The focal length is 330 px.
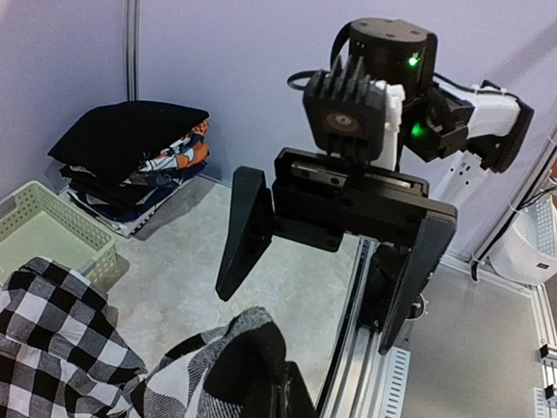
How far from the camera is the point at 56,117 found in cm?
61.5

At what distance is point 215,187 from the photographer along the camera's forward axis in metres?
0.81

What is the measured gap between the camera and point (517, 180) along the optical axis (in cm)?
60.1

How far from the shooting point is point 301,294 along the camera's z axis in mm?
610

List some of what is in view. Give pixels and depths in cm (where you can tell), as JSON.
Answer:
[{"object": "white basket", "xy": [536, 245]}, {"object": "pale green slotted basket", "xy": [29, 232], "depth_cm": 57.3}, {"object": "shirt", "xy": [58, 364], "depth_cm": 38.4}, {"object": "black cloth", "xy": [130, 139], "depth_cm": 57.7}]

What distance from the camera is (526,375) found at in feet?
1.67

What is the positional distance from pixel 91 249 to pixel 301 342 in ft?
1.46

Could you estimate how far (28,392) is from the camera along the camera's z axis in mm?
330

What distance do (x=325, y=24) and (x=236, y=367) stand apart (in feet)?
2.13

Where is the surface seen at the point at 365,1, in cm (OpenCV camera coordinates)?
(16.7, -39.5, 52.4)

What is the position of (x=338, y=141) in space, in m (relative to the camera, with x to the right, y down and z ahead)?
(0.031, -0.034, 0.162)

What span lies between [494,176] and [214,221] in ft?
2.10

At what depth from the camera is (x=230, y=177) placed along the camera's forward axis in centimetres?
89.0

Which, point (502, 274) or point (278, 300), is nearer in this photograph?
point (278, 300)

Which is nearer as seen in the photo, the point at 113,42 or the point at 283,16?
the point at 283,16

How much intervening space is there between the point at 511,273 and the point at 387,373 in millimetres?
480

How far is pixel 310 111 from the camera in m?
0.15

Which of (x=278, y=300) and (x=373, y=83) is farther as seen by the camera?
(x=278, y=300)
